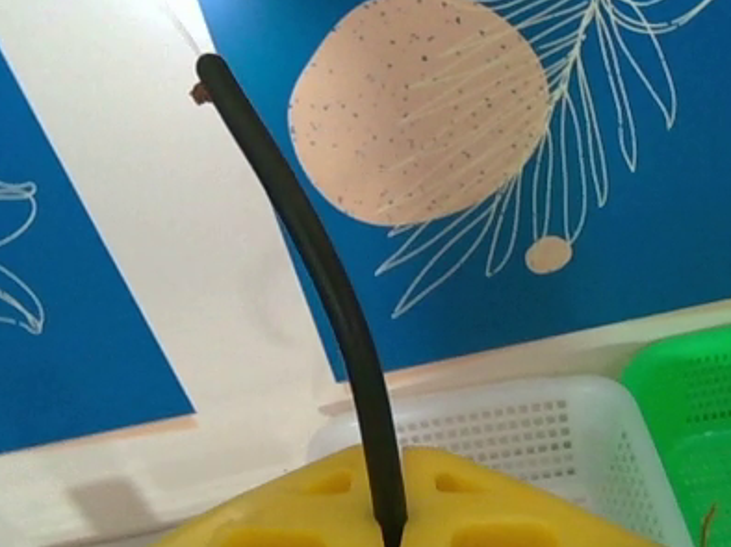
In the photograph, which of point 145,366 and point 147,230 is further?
point 145,366

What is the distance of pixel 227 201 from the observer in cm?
50.5

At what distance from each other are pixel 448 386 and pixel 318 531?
0.572 meters

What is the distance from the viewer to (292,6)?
16.68 inches

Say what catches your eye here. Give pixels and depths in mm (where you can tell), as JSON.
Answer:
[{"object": "black wire", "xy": [316, 245]}, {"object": "white basket", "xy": [533, 421], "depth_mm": 613}]

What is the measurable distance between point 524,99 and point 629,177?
0.106 m

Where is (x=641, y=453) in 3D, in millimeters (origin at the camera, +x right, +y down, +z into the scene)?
(201, 131, 536)

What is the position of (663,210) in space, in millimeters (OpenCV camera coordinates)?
(222, -47, 534)

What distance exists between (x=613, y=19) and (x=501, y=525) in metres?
0.434

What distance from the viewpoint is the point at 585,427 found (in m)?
0.603

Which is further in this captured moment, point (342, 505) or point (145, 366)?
point (145, 366)

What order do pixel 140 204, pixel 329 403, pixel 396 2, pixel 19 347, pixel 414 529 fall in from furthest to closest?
pixel 329 403, pixel 19 347, pixel 140 204, pixel 396 2, pixel 414 529

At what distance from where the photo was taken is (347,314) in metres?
0.079

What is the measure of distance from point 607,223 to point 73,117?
0.379 m

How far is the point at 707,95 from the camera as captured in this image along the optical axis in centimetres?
47.6

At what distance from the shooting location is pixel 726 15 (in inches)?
17.40

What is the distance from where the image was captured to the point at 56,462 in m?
0.661

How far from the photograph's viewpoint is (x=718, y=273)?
1.890 feet
